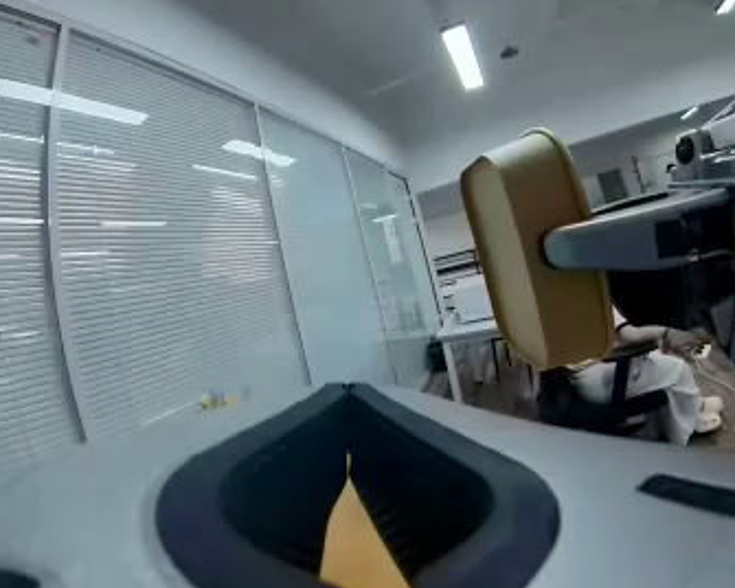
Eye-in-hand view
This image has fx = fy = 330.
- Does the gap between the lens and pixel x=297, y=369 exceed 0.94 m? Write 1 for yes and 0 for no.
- 1
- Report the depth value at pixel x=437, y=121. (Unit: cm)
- 399.6 cm
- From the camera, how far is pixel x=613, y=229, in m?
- 0.151 m
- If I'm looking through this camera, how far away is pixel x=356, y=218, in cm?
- 258.5 cm
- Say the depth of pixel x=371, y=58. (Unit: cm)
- 293.8 cm
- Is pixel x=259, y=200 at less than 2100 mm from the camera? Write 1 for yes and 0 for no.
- 1
